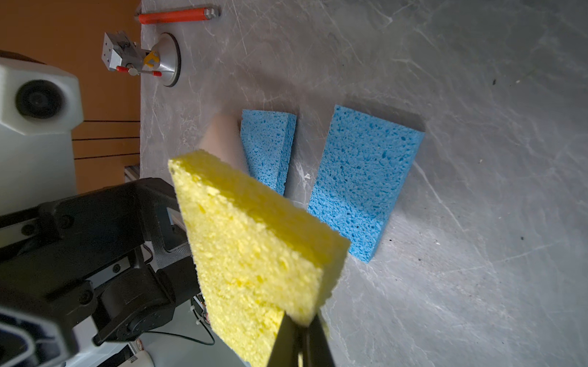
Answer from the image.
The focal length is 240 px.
Find which of point column 198, row 359 and point column 495, row 171 lies farther from the camera.
Answer: point column 198, row 359
Check which of point column 114, row 123 and point column 572, row 332 is farther from the camera.
Answer: point column 114, row 123
how far away is point column 252, row 360 from the camera in this shot
Answer: 13.0 centimeters
Say how far point column 572, row 332 is from point column 137, row 90.
Answer: 69.1 centimeters
distance camera point column 48, row 292
Answer: 14.4 centimeters
What's the distance to point column 137, row 90 from the camera position?
Answer: 52.3 centimeters
Find the distance between point column 48, row 292 and point column 252, row 360.
Answer: 12.2 centimeters
